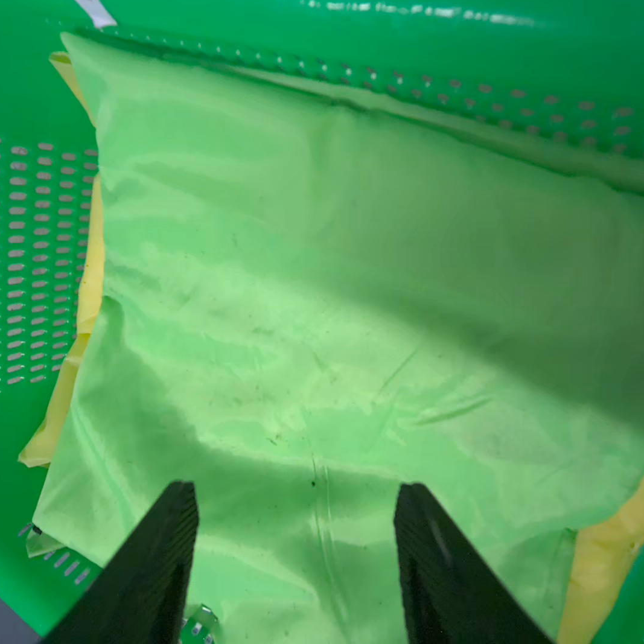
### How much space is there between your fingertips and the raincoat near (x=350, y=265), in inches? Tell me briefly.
It measures 2.9 in.

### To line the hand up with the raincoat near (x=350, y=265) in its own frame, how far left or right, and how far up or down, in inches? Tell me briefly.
Move the gripper 0.7 in right and 1.2 in up.

